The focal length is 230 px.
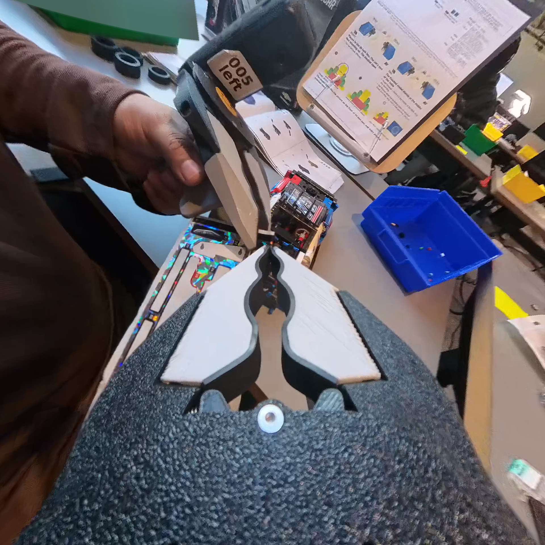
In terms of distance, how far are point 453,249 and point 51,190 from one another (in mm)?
887

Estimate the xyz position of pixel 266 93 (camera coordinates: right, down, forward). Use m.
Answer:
(-0.020, -0.570, 0.727)

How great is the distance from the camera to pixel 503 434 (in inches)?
10.24

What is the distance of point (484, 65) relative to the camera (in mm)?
513

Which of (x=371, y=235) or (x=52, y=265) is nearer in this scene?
(x=52, y=265)

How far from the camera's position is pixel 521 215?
1.33m

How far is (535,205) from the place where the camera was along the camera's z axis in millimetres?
1590

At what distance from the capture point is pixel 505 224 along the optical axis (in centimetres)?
143.8

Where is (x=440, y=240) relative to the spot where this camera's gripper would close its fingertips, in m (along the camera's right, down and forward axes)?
(0.465, -0.074, 0.478)

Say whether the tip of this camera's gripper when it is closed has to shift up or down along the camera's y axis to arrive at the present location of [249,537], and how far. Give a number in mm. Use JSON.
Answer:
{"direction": "down", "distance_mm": 57}

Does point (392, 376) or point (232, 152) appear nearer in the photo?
point (392, 376)

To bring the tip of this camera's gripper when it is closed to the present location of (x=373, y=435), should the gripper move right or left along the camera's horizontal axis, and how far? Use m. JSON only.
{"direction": "right", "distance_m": 0.022}

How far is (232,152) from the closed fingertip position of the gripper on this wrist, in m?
0.08

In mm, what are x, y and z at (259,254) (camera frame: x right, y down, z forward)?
(-7, -10, 124)

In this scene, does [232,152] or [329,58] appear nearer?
[232,152]

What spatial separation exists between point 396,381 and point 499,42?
84.9cm

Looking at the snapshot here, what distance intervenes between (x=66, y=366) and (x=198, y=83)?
0.26 meters

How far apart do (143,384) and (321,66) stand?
30.71 inches

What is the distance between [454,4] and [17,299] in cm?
93.5

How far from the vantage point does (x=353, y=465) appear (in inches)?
1.76

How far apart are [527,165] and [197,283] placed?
12.934 feet

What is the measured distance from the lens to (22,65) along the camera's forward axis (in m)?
0.18

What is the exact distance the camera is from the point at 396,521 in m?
0.04

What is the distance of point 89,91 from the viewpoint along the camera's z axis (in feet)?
0.59

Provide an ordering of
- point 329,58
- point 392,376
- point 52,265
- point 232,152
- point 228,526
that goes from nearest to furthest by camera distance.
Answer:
1. point 228,526
2. point 392,376
3. point 232,152
4. point 52,265
5. point 329,58

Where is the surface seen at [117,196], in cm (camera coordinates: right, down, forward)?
(-20.6, -10.2, 30.4)

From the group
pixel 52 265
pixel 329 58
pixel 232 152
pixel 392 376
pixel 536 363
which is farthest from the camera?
pixel 329 58
